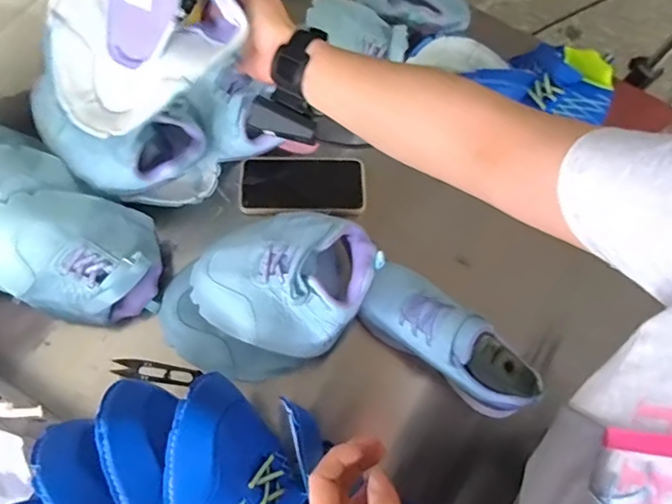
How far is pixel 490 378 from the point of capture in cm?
52.0

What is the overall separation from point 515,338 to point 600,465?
37.4 centimetres

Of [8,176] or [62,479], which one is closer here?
[62,479]

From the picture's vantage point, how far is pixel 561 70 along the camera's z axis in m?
0.663

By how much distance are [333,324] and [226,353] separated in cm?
14.2

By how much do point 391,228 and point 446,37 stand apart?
30.4cm

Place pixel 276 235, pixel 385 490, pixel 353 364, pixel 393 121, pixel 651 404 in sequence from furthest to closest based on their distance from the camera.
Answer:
pixel 353 364
pixel 276 235
pixel 393 121
pixel 385 490
pixel 651 404

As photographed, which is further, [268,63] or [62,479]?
[268,63]

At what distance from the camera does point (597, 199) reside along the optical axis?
28.9 centimetres

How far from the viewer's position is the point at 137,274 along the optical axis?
1.796 ft

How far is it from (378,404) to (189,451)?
0.499 metres

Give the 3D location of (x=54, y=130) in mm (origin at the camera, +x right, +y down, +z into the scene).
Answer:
(-305, -132, 540)

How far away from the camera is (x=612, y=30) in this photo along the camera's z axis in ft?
5.864

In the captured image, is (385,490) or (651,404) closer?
(651,404)

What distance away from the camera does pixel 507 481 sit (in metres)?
0.599

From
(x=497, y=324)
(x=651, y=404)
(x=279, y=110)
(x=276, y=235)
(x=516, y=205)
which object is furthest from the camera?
(x=497, y=324)

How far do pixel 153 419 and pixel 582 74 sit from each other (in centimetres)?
65.6

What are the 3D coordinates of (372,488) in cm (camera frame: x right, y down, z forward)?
(2.3, 15.0, 32.0)

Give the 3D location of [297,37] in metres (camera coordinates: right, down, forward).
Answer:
(-0.036, -0.200, 0.464)

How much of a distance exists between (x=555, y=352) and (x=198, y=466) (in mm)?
430

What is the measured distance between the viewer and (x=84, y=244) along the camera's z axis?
0.527 meters

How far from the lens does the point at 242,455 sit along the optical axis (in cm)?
43.6

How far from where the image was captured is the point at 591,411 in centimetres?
28.1
